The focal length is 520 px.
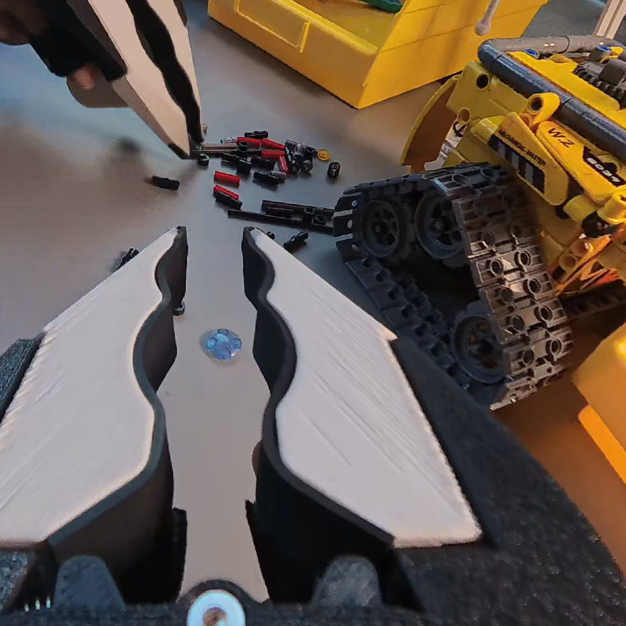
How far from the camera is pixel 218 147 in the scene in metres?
0.323

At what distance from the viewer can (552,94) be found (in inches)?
8.12

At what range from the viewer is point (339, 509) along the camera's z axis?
0.228ft

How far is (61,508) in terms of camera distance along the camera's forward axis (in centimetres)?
6.2

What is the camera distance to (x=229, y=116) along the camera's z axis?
0.359 m

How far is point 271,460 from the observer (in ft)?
0.242

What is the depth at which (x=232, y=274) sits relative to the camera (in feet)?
0.857

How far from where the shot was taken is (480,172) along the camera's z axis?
0.232 m

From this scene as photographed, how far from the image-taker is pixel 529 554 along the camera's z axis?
0.069 m
